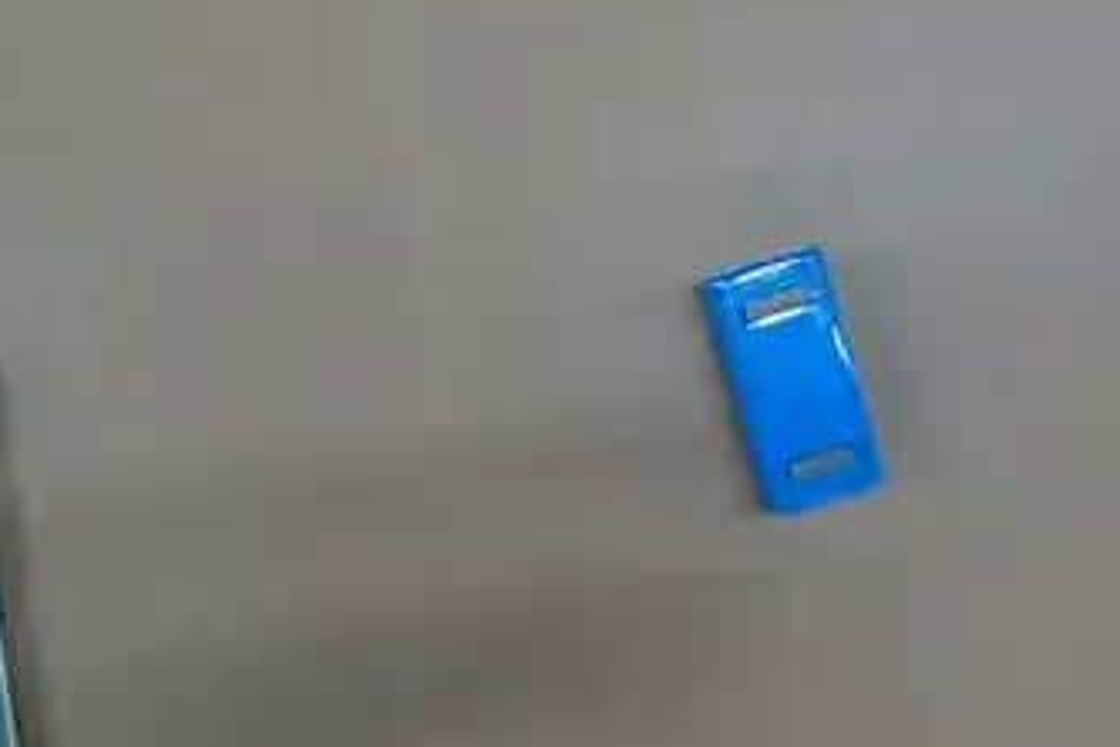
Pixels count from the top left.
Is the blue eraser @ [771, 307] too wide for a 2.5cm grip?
Yep.
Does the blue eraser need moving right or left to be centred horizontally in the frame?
Left.
